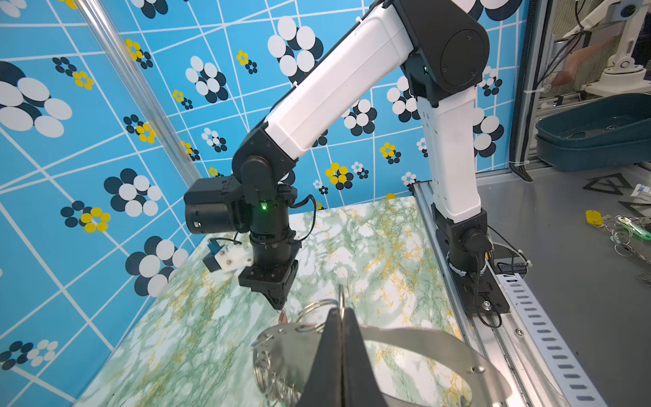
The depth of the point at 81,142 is fifty-one centimetres.
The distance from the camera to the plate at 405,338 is thirty-eight centimetres.
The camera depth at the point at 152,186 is sixty-four centimetres.
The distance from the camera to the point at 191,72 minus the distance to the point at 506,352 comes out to twenty-seven centimetres.
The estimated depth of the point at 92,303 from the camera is fifty centimetres.
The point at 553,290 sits thirty-nine centimetres from the camera.
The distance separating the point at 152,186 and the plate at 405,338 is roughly seventy-four centimetres.
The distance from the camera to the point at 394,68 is twenty-four centimetres.
